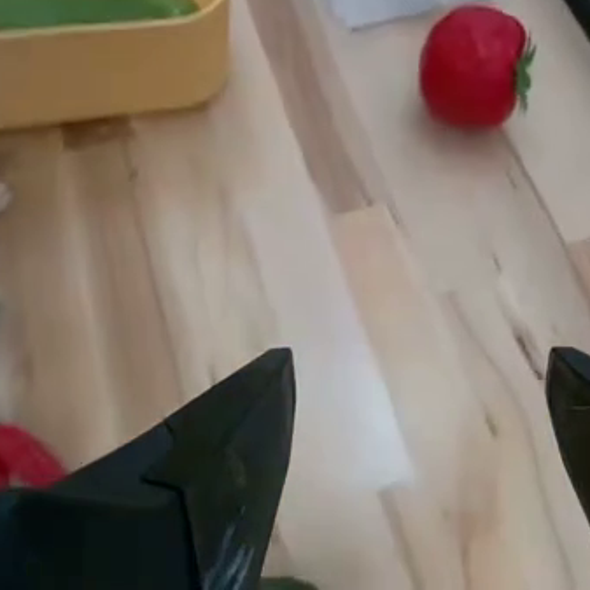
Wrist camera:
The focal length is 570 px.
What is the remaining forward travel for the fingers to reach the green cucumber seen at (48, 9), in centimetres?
26.1
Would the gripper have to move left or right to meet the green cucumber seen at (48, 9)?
left
